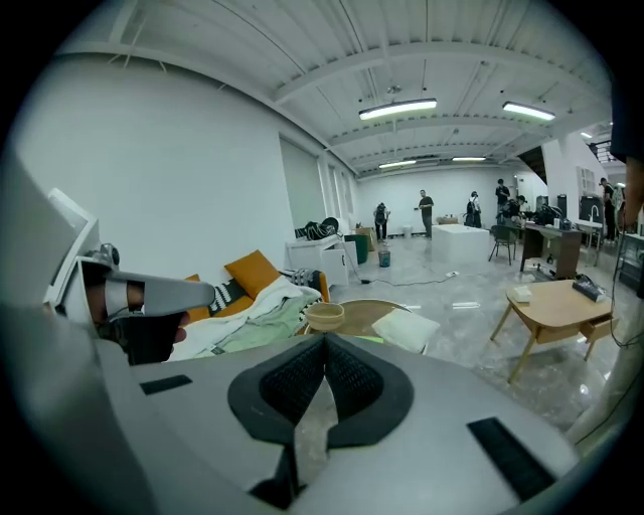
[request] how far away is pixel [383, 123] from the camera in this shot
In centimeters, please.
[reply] 237.6 cm
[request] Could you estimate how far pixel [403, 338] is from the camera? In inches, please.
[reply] 21.0 in
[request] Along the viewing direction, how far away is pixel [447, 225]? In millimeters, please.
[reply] 2887 mm
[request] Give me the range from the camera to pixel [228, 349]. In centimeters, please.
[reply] 70.5 cm
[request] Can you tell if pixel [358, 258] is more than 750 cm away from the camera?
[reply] No
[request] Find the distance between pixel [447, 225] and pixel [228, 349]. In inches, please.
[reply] 164.4 in
